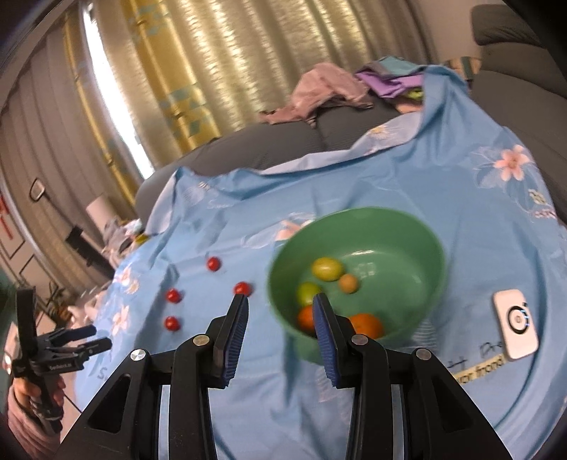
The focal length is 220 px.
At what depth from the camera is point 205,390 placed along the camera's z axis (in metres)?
0.056

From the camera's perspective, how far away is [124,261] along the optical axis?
64.4 centimetres

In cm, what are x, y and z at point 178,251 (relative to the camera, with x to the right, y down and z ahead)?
(-28.4, 2.2, 54.9)

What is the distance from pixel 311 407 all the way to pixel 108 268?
64.57 inches

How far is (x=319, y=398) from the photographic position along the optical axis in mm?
183

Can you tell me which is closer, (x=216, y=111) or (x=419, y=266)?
(x=419, y=266)

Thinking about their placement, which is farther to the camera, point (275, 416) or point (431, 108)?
point (431, 108)

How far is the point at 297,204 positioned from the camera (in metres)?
0.518

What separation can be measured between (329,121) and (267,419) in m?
0.719

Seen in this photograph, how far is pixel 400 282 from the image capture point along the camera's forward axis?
25.6 cm

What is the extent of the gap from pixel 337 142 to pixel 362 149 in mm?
90

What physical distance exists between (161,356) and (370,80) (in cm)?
78.7

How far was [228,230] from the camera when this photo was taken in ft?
1.740

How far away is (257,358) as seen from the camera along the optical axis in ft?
0.742

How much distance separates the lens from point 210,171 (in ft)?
2.163

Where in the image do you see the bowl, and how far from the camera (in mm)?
(408,248), 260 mm

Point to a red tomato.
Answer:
(243,288)

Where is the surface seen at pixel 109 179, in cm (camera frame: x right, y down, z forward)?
(-112.9, -41.5, 105.6)

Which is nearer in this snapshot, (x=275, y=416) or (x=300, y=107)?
(x=275, y=416)
